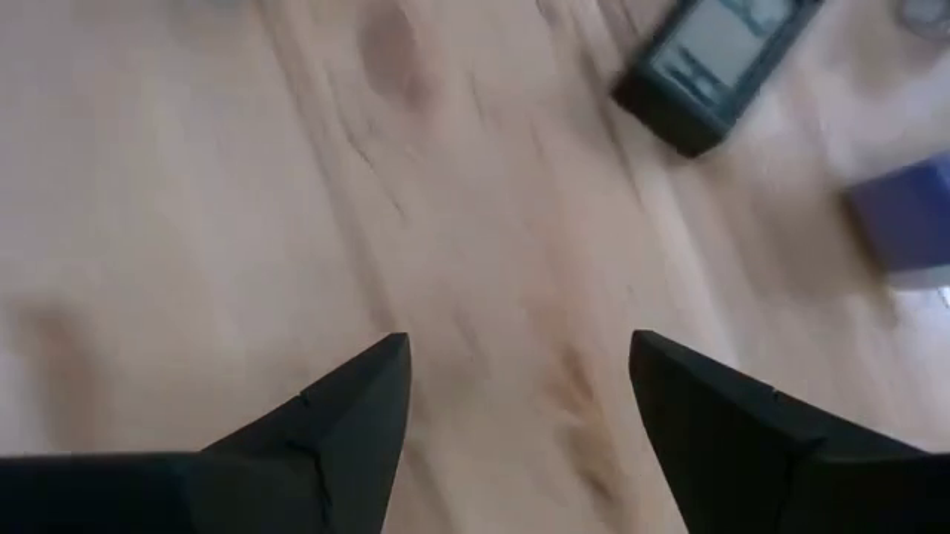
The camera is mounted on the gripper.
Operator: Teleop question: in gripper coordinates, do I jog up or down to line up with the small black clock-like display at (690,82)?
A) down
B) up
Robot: B
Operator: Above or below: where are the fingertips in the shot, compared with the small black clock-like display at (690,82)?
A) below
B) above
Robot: A
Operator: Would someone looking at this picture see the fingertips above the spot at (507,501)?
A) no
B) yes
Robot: B
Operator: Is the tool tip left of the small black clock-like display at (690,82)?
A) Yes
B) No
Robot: A
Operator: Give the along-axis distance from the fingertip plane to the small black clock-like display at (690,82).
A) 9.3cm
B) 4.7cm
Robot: B
